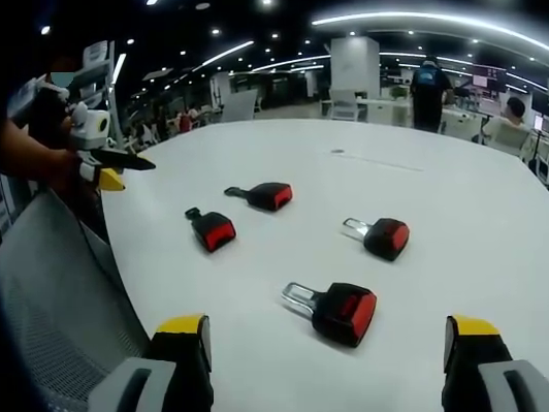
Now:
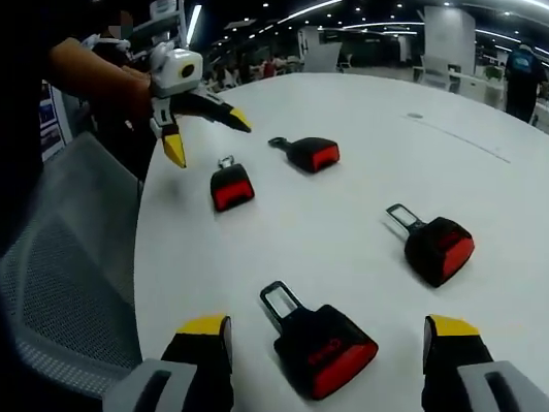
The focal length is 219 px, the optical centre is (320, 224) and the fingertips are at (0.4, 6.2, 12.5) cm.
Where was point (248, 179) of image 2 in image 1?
[229, 221]
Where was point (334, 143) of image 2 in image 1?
[287, 184]
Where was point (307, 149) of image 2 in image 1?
[266, 192]
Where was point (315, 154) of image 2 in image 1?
[276, 195]
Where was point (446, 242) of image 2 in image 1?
[391, 230]
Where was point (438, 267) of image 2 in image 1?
[391, 247]
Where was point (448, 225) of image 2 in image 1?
[388, 221]
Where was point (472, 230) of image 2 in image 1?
[404, 223]
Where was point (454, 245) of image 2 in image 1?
[396, 231]
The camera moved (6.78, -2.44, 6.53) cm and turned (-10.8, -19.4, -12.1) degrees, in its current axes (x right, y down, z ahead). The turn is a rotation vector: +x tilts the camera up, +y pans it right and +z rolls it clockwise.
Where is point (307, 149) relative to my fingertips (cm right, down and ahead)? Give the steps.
In image 1: (266, 192)
Lens distortion: small
Corrected for the turn = (266, 192) rotated by (10.8, 19.4, 12.1) degrees = (353, 146)
Parallax in x = 353 - 307 = 46 px
Pixels from centre = 353 - 320 = 33 px
Depth = (focal length * move right - pixels from centre * move ahead) / parallax = (219 * 6.78 - 33 * 6.53) / 46 = (1484.82 - 215.49) / 46 = 1269.33 / 46 = 27.6 cm
Right of the camera ~ -1.8 cm
Down from the camera ~ -10.0 cm
From the fingertips = (right, down, depth) - fingertips = (-1.8, -10.0, 27.6) - (0.4, 6.2, 12.5) = (-2.2, -16.2, 15.1) cm
Would closing now pinch that exact spot? no
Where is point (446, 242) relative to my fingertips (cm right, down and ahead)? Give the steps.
In image 1: (391, 230)
Lens distortion: too large to triangulate
Depth ~ 14.6 cm
Right of the camera ~ 9.5 cm
Down from the camera ~ 1.3 cm
From the fingertips = (right, down, depth) - fingertips = (9.5, 1.3, 14.6) - (0.4, 6.2, 12.5) = (9.1, -4.9, 2.1) cm
Would closing now pinch that exact spot? no
